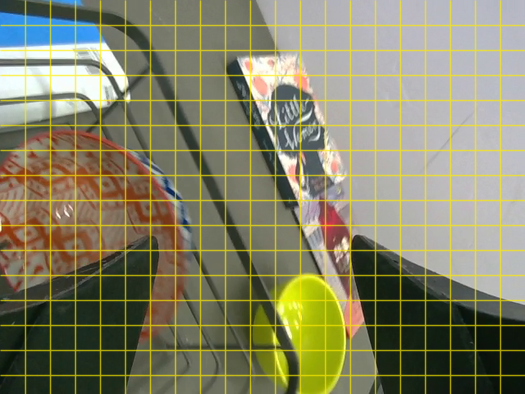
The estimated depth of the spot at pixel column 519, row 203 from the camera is 430 millimetres.
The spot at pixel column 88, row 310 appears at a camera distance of 88 millimetres.
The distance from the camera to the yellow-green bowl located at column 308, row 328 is 351 millimetres.
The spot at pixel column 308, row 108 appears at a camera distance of 468 millimetres.
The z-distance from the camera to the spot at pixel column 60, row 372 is 76 millimetres.
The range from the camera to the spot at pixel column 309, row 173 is 436 millimetres.
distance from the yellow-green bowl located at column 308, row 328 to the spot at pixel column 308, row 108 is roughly 300 millimetres
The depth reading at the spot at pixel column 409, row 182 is 502 millimetres.
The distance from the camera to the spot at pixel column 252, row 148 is 402 millimetres.
